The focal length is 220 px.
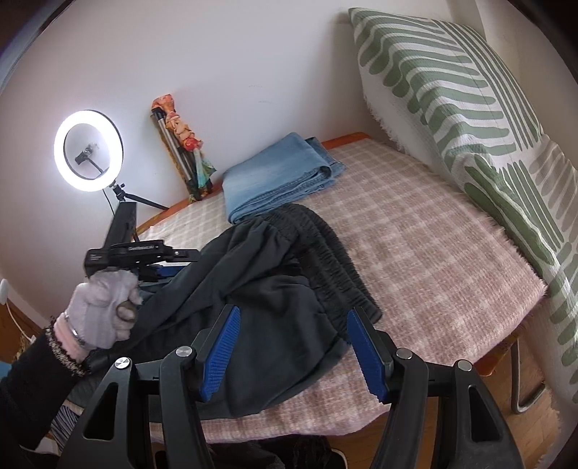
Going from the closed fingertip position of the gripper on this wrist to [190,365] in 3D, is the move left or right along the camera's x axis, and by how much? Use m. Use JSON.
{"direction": "left", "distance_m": 0.038}

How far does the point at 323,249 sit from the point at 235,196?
0.247 metres

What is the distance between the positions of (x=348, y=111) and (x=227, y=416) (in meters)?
0.759

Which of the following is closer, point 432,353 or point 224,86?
point 432,353

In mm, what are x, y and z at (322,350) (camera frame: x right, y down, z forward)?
(33, 110, 224)

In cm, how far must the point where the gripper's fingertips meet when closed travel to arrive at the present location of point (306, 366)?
12.7

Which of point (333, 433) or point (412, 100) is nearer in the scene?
point (333, 433)

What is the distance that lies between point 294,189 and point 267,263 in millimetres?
185

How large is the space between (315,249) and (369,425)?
0.770 feet

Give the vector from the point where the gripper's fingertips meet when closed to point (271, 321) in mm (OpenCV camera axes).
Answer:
(-27, 54, 142)

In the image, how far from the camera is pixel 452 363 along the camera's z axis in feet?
0.550

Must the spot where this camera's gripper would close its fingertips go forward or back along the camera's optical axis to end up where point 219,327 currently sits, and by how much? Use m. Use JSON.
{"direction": "back", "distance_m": 0.037}

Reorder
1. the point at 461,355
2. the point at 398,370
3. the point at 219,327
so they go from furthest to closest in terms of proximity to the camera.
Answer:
the point at 461,355
the point at 219,327
the point at 398,370

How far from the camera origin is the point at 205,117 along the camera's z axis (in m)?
0.498

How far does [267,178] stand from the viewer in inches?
18.24

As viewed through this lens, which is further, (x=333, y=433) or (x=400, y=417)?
(x=333, y=433)

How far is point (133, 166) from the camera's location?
519 mm

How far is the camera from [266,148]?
22.33 inches

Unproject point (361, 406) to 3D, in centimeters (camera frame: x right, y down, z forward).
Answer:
(7.0, 15.7, 17.6)

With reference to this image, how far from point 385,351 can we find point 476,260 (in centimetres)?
26.8

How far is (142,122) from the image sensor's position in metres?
0.443

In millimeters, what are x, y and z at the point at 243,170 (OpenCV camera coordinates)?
(-123, -205, 538)

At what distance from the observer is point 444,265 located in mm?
246

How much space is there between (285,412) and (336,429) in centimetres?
5.7

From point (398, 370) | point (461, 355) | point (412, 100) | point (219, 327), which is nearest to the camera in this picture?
point (398, 370)

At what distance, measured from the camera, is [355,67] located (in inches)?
18.44

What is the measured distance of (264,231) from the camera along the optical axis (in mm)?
305
